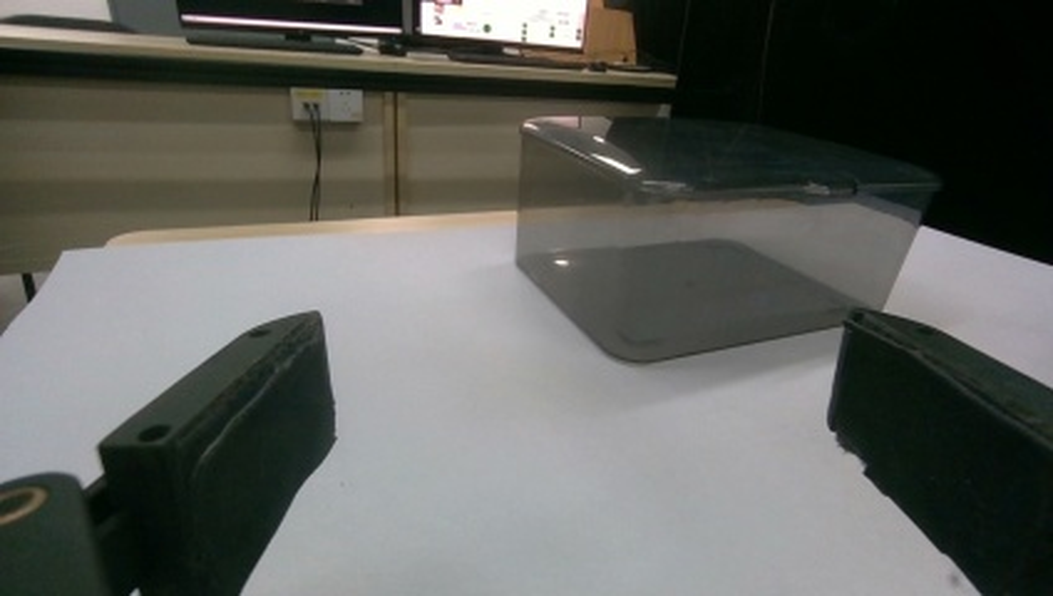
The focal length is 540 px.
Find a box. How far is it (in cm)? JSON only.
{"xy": [714, 234], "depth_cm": 27.1}
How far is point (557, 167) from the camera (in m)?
0.33
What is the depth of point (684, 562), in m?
0.19
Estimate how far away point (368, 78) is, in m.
1.32
